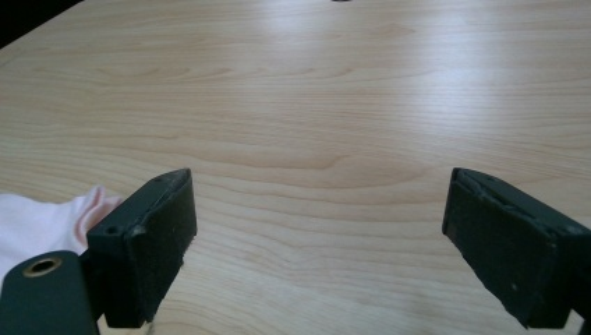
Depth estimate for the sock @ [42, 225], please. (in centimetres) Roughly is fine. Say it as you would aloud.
twenty centimetres

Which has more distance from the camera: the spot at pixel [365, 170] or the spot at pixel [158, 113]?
the spot at pixel [158, 113]

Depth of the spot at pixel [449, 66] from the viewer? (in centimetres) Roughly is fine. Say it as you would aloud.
twenty-three centimetres

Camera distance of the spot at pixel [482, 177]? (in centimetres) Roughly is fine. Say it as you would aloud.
eight centimetres

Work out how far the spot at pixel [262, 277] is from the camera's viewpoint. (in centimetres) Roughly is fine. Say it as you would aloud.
fifteen centimetres

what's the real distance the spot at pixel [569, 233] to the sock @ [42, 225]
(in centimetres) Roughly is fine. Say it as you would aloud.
twenty-six centimetres

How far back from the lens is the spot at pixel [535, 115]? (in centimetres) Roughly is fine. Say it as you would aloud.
eighteen centimetres

